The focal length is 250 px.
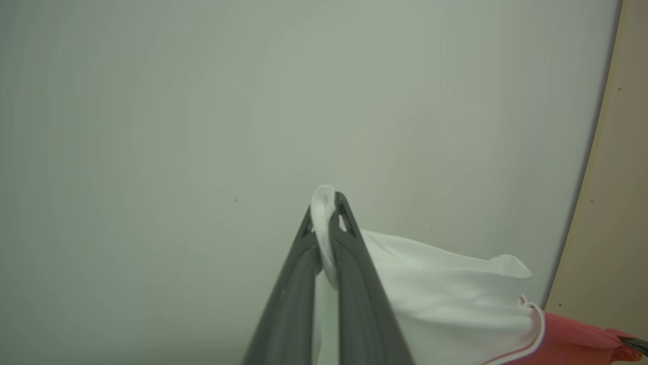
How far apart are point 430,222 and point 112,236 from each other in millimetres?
724

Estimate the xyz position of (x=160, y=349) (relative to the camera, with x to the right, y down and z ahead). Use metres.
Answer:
(-0.314, 0.341, 0.467)

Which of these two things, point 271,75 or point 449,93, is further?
point 449,93

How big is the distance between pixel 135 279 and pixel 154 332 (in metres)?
0.12

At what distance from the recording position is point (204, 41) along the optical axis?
0.43 meters

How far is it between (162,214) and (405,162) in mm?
548

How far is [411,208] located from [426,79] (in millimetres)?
334

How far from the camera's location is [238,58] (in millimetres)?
457

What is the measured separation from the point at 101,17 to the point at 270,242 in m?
0.48

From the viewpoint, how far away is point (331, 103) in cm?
53.5

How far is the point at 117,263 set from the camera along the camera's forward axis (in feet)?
1.39

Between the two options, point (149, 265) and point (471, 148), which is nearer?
point (149, 265)

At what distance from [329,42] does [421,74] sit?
0.25m

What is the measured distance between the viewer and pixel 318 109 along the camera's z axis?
52.6 centimetres

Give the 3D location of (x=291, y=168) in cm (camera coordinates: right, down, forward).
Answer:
(-6.3, -1.4, 52.4)

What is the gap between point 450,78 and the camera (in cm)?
65.0

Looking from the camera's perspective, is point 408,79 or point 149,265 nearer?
point 149,265

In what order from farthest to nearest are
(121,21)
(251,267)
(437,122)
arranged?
(437,122) → (251,267) → (121,21)

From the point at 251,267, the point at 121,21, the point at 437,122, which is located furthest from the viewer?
the point at 437,122

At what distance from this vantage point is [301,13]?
0.49 meters

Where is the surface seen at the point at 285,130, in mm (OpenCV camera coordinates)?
(-75, -90, 508)

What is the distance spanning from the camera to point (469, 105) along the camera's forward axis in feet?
2.26

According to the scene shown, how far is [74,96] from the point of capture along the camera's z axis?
1.225 ft
